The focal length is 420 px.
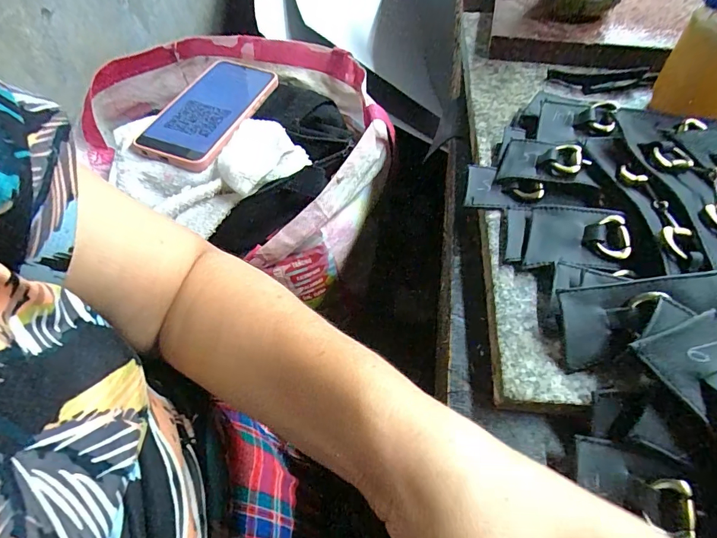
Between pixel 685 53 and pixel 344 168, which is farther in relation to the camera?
pixel 344 168

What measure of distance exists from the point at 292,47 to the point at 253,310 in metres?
0.414

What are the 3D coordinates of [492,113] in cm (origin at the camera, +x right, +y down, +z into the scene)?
(10.7, -12.4, 33.3)

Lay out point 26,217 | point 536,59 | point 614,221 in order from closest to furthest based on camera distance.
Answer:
point 26,217
point 614,221
point 536,59

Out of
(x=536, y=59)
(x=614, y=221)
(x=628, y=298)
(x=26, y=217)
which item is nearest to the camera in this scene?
(x=26, y=217)

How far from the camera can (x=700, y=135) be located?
0.876 feet

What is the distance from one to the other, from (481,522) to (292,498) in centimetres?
23.5

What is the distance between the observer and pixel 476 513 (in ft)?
0.398

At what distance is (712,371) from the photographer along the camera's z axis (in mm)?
176

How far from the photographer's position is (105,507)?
0.187 m

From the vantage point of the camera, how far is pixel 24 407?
0.547 ft

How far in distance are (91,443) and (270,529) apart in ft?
0.480

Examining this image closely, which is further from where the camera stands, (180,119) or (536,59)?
(180,119)

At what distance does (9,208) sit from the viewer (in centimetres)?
17.7

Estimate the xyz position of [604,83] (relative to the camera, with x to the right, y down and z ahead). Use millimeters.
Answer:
(203, -153, 344)

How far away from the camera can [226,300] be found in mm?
245

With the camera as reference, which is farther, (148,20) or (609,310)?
(148,20)

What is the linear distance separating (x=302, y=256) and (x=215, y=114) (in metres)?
0.175

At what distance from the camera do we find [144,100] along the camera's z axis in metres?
0.528

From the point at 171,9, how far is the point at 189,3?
52 mm

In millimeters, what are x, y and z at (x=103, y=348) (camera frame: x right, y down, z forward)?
(-129, 40, 211)

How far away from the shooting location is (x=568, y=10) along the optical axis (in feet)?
1.176

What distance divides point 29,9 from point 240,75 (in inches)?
10.65
